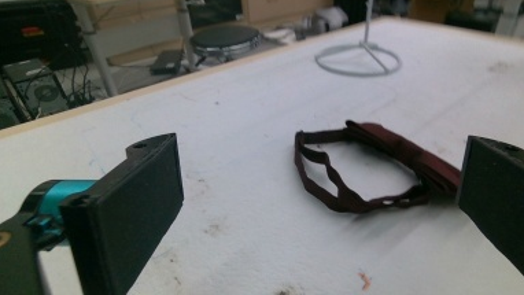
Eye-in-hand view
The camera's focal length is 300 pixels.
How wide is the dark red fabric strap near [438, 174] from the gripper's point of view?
112 mm.
